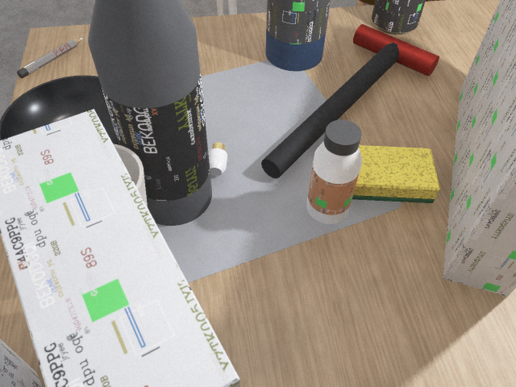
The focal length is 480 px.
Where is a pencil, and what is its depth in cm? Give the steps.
Pixel: (47, 58)
Edge pixels: (19, 75), (81, 38)
Size in pixels = sqrt((81 - 19)**2 + (75 - 38)**2) = 72 px
Physical size ~ 9.7 cm
Depth = focal length * physical size / size in pixels = 480 * 9.7 / 72 = 64.7 cm
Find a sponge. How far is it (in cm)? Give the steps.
Pixel: (397, 175)
Edge pixels: (395, 200), (398, 146)
Size in pixels = sqrt((398 - 395)**2 + (200 - 146)**2) = 54 px
Physical size ~ 5.8 cm
Depth = focal length * physical size / size in pixels = 480 * 5.8 / 54 = 51.6 cm
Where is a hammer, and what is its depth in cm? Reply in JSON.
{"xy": [349, 93], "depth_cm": 55.0}
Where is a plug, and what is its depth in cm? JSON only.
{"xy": [218, 159], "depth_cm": 48.9}
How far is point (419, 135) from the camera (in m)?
0.545
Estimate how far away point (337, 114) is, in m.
0.536
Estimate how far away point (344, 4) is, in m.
2.186
